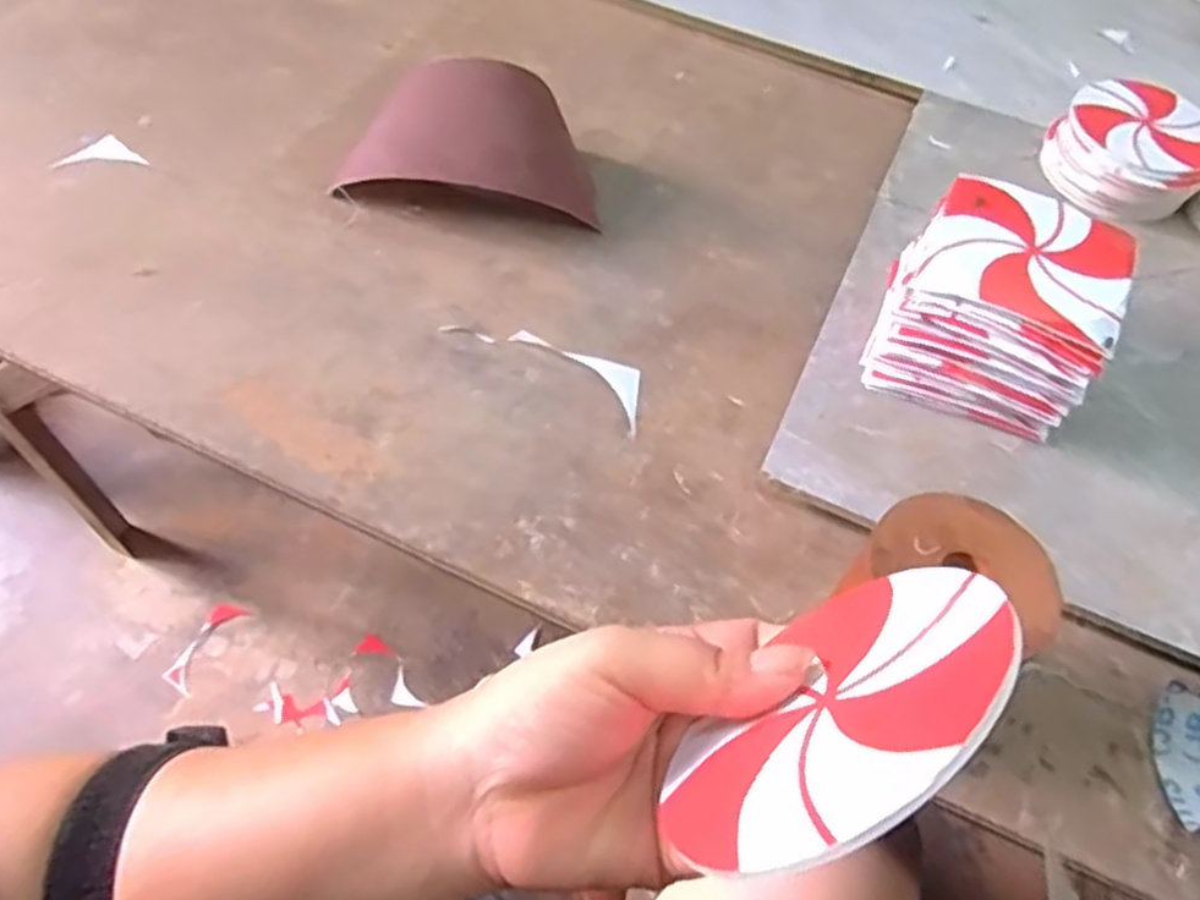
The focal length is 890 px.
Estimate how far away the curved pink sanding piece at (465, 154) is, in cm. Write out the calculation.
Endpoints: (331, 188), (599, 223)
True size ≈ 18.1 cm
Size in pixels = √((599 - 331)² + (223 - 188)²) = 270 px
Distance from the camera = focal length · true size / size in pixels = 890 · 18.1 / 270 = 59.7 cm
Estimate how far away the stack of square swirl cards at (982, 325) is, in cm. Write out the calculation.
Endpoints: (1047, 195), (971, 420)
True size ≈ 13.6 cm
Size in pixels = √((1047 - 971)² + (420 - 195)²) = 237 px
Distance from the camera = focal length · true size / size in pixels = 890 · 13.6 / 237 = 51.1 cm
